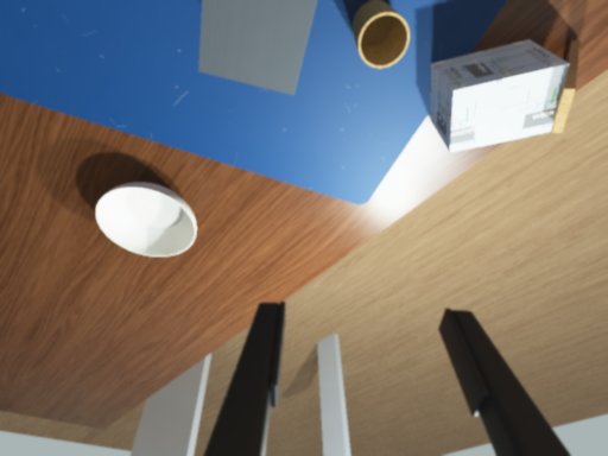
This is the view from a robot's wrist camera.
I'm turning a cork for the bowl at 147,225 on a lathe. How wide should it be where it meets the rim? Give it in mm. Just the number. 120
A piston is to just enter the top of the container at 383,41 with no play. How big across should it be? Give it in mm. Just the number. 39
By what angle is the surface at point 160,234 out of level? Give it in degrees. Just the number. 43
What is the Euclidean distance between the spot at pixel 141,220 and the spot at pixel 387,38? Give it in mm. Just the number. 389
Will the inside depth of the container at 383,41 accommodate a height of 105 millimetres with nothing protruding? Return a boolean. False
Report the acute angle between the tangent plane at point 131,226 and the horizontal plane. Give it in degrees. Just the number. 45
